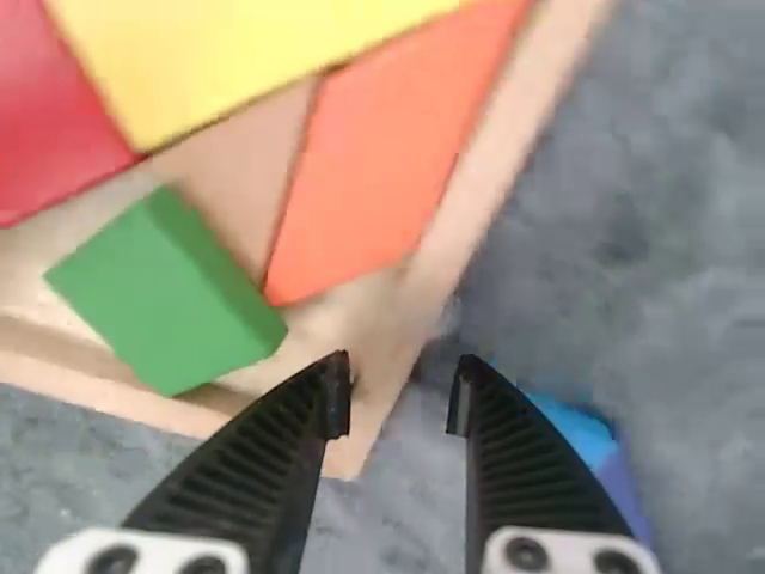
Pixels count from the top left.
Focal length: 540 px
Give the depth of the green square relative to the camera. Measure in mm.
107mm
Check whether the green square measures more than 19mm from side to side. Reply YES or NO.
YES
